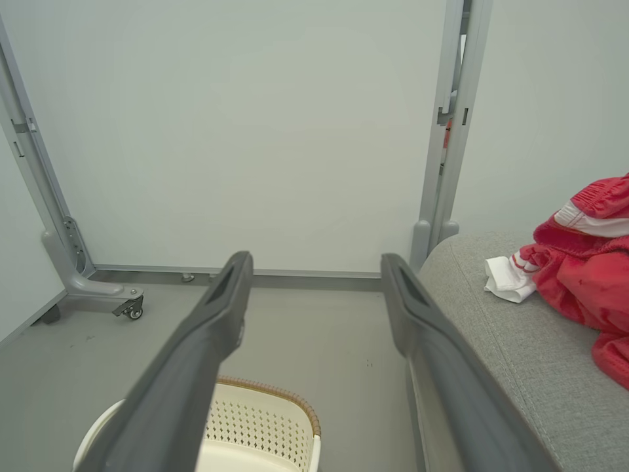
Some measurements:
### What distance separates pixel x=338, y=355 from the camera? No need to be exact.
728 mm

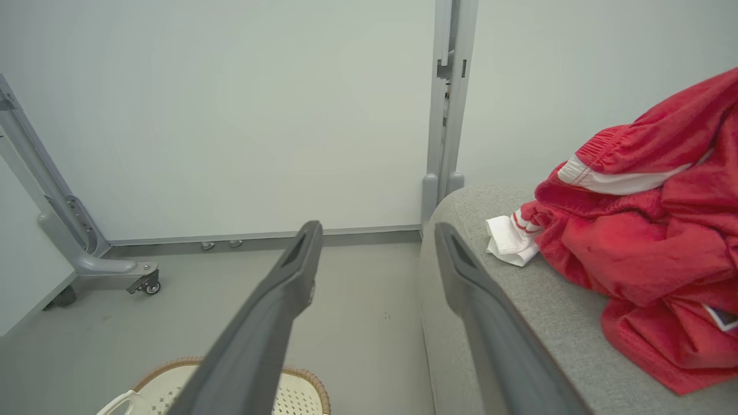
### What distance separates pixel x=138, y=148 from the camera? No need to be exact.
675 mm

